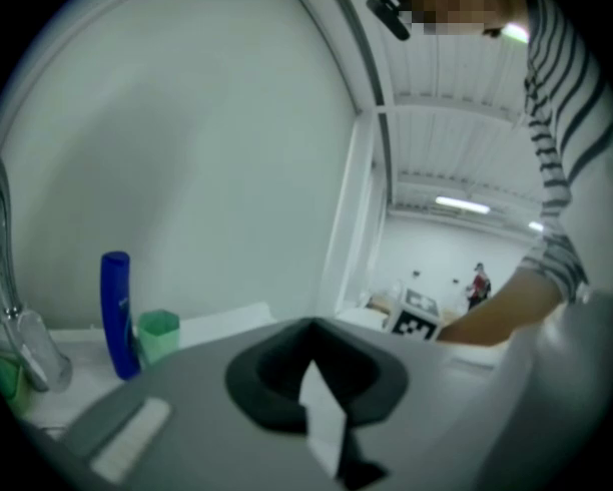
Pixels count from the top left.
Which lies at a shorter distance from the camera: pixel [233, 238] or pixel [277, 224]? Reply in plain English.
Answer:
That's pixel [233, 238].
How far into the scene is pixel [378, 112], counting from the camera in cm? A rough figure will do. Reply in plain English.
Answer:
Close to 119 centimetres.
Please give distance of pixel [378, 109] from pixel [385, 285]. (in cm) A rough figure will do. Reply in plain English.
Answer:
Best guess: 385 centimetres.
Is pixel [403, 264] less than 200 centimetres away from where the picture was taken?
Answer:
no
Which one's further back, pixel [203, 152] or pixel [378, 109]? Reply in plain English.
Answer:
Pixel [378, 109] sits farther back.
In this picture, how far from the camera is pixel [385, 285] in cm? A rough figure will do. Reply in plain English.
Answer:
Maybe 373 centimetres.
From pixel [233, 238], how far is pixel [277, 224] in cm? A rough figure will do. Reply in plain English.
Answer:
About 21 centimetres.
